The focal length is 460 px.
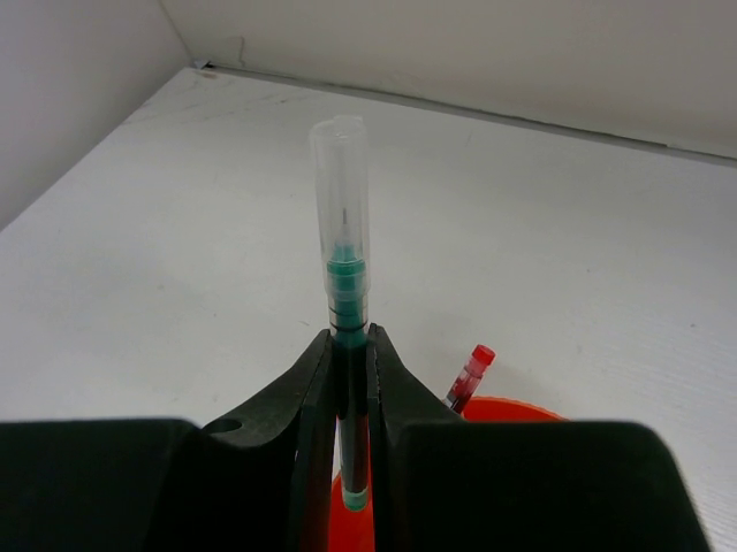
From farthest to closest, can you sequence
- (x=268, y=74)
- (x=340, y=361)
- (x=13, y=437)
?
1. (x=268, y=74)
2. (x=340, y=361)
3. (x=13, y=437)

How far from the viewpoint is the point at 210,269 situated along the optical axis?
0.41 meters

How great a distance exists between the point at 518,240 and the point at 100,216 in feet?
1.41

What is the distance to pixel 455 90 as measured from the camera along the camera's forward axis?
48.3 centimetres

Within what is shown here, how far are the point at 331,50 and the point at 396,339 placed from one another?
1.210ft

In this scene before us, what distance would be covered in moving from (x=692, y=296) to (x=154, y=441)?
37.3cm

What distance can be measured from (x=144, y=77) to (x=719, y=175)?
2.244 ft

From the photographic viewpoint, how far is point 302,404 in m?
0.09

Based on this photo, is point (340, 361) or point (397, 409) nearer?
point (397, 409)

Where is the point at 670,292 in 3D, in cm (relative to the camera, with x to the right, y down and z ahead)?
(21.4, 1.0, 32.1)

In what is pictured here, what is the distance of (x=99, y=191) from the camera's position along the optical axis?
1.674 ft

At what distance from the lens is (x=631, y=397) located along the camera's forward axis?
0.29 m

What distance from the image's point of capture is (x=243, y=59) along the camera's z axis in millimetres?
618

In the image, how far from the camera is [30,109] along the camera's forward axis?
0.53 metres

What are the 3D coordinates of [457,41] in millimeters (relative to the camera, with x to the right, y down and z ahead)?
(84, -230, 437)

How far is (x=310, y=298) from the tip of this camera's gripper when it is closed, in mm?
230

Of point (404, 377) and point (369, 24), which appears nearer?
point (404, 377)

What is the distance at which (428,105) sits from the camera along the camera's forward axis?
0.50 meters

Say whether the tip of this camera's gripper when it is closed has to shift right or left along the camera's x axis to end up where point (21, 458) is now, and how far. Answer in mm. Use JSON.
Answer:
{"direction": "left", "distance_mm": 20}

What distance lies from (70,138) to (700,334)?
0.69 metres

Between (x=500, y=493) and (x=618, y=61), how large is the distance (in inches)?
17.50

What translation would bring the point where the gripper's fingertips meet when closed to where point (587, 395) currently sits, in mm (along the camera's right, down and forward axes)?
(146, 56, 144)

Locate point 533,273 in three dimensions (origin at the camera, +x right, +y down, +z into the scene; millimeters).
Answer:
(126, -5, 350)

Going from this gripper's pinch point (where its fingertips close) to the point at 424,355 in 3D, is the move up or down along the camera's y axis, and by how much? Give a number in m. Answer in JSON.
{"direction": "down", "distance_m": 0.036}

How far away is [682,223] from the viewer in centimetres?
35.1

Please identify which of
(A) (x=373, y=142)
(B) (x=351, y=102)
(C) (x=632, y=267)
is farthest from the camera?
(B) (x=351, y=102)

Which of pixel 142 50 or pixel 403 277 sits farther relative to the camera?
pixel 142 50
